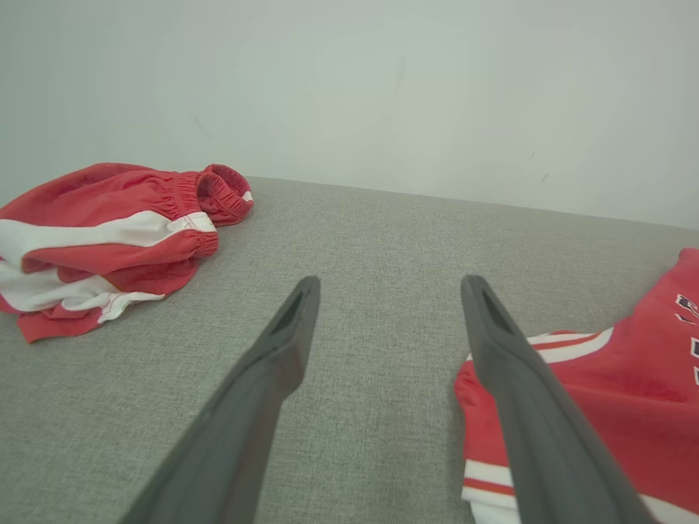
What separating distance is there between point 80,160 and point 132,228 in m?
0.544

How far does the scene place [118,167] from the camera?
352 mm

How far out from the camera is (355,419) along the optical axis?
18.3cm

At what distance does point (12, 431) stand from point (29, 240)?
0.104m

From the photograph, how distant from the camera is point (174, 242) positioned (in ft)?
0.854

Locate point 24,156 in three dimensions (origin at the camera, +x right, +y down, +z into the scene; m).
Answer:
(-0.577, -0.189, 0.662)

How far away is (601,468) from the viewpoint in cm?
4.8

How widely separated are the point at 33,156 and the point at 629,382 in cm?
90.1

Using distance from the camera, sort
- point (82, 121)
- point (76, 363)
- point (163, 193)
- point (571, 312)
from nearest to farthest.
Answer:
point (76, 363)
point (571, 312)
point (163, 193)
point (82, 121)

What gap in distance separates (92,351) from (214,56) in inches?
19.56

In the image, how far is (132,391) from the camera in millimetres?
198

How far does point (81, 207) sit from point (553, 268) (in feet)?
1.243

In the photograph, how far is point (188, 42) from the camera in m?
0.550

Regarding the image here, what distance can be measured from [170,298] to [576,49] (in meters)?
0.616

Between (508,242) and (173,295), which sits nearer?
(173,295)

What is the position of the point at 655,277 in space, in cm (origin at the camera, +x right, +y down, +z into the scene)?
(28.7, 1.4, 29.5)

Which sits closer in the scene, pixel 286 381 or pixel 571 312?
pixel 286 381

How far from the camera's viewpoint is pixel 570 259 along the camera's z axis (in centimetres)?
31.3

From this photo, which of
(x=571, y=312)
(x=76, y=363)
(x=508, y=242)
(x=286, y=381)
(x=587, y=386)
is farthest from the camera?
(x=508, y=242)

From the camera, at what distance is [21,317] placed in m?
0.236

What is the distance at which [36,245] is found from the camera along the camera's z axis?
0.695ft

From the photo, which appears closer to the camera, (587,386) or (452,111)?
(587,386)

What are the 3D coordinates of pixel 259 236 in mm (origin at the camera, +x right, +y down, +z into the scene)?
(-80, -23, 330)
